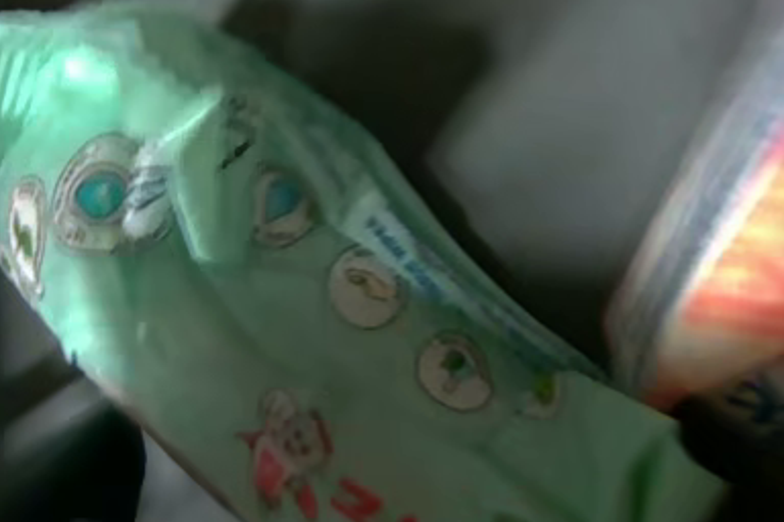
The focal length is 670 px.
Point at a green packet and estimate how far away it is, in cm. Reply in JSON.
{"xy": [254, 288], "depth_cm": 8.3}
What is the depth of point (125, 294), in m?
0.074
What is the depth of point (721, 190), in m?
0.084
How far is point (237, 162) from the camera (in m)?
0.075
